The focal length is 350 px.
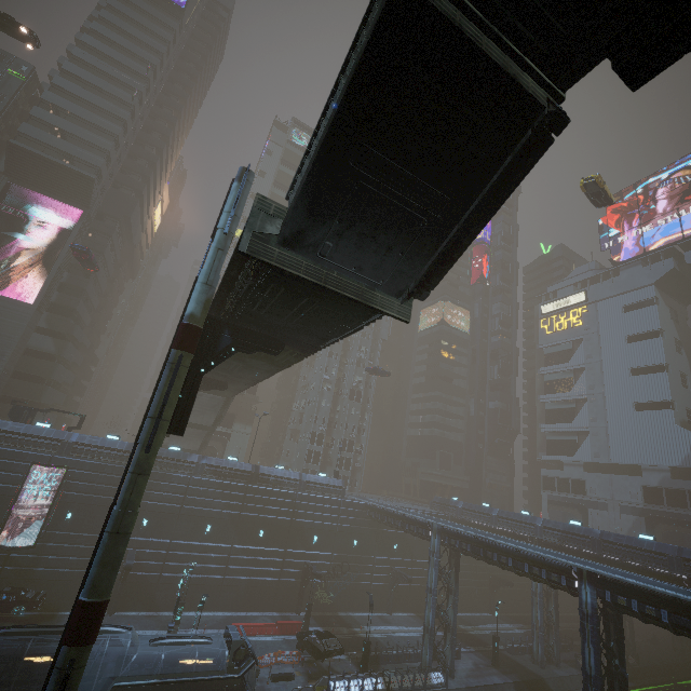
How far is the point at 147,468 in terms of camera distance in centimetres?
1159

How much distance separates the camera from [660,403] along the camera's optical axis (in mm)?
54062

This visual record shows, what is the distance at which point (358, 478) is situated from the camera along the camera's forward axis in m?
61.8

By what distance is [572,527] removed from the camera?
3650 cm

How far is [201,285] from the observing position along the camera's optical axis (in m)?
13.8

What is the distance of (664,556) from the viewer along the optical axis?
29.6 meters

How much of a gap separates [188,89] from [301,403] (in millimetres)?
60809

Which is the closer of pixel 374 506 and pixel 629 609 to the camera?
pixel 629 609

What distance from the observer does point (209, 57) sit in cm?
6825

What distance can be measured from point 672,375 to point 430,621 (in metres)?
54.2

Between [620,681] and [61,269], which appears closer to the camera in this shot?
[620,681]

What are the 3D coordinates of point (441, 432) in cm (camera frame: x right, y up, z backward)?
(2024, -1841, -7319)

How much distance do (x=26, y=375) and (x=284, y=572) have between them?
129ft

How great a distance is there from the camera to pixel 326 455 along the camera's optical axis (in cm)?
5991

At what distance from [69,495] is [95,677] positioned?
19065 mm

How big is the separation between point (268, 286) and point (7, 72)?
67258mm

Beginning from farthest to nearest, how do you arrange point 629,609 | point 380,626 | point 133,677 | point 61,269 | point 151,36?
point 151,36 > point 61,269 > point 380,626 > point 629,609 > point 133,677

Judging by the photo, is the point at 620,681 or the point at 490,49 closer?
the point at 490,49

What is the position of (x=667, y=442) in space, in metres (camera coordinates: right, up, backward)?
(48.13, -14.43, -51.59)

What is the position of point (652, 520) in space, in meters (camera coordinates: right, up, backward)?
(44.73, -25.55, -50.31)

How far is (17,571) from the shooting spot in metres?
28.5

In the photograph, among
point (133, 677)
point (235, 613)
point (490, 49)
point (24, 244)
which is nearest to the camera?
point (490, 49)

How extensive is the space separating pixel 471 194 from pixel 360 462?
5918 cm
